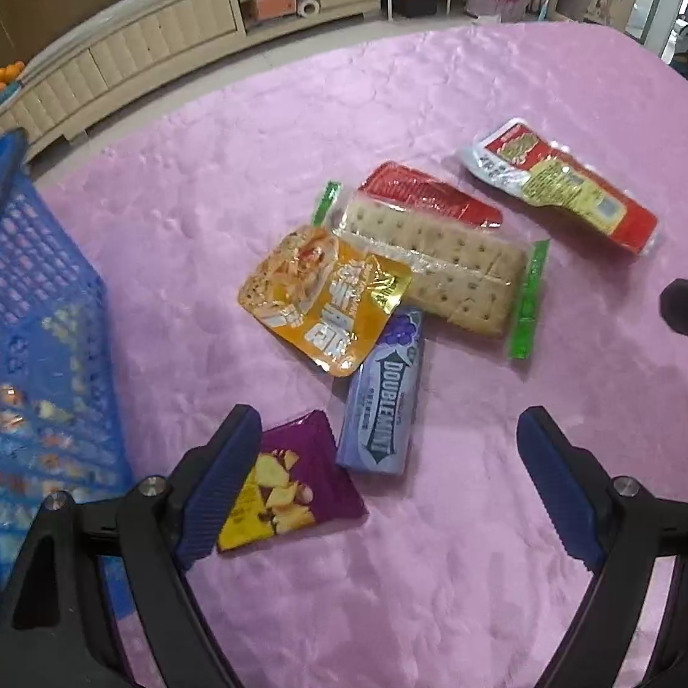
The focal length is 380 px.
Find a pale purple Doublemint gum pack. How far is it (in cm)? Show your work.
Pixel: (382, 398)
Opposite edges: (350, 383), (418, 396)
Apparent span = sqrt((418 - 350)^2 + (396 - 383)^2) = 69 px
Real span: about 3.1 cm
Distance = focal length * real span / apparent span = 380 * 3.1 / 69 = 17.1 cm
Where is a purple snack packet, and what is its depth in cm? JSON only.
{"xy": [289, 484], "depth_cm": 15.2}
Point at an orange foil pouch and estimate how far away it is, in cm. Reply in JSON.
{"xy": [320, 299], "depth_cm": 18.4}
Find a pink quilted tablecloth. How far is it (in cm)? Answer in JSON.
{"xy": [505, 109], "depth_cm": 28.0}
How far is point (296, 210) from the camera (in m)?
0.231
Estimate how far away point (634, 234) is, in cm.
21.1
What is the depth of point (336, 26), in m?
1.235
